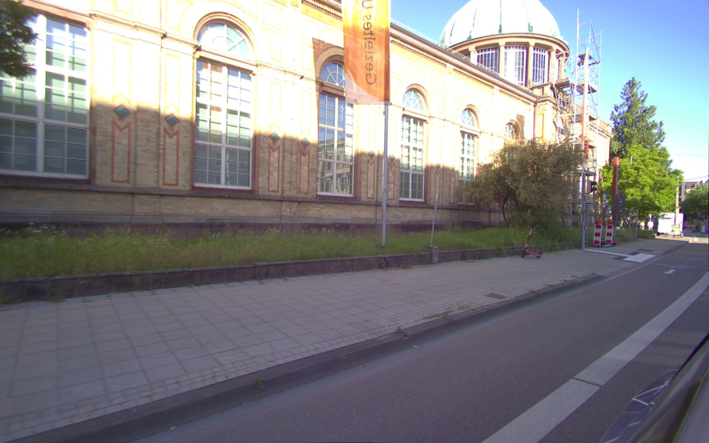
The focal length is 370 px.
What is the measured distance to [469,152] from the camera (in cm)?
2240

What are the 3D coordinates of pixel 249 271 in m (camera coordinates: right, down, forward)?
(-1.92, 1.00, 7.06)

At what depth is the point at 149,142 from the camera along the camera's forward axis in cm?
1106

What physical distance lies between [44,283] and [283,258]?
12.9 ft

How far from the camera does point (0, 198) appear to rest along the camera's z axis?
9.08m

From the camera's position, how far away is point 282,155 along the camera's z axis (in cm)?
1397

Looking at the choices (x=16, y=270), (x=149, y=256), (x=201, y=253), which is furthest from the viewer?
(x=201, y=253)

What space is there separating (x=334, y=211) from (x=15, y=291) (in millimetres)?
11317

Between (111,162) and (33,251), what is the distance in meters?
6.12

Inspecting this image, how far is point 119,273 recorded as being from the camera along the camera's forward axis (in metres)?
5.75

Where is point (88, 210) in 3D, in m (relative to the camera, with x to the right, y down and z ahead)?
(-7.26, -0.17, 10.20)

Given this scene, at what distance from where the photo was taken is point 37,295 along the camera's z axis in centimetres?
508

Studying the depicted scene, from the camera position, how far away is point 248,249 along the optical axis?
25.8 feet

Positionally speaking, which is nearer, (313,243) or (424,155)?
(313,243)

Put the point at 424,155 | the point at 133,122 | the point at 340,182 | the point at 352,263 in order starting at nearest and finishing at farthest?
1. the point at 352,263
2. the point at 133,122
3. the point at 340,182
4. the point at 424,155

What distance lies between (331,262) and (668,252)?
712 inches

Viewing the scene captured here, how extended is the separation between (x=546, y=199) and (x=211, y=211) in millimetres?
14463

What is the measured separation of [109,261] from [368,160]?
12152 mm

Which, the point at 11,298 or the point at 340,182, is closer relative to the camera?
the point at 11,298

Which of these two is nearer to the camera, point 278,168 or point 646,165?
point 278,168

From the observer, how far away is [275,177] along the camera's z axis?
45.3 ft

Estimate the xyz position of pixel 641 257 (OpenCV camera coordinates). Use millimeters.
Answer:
(11906, 1563, 14955)

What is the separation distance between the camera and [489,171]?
57.5 feet
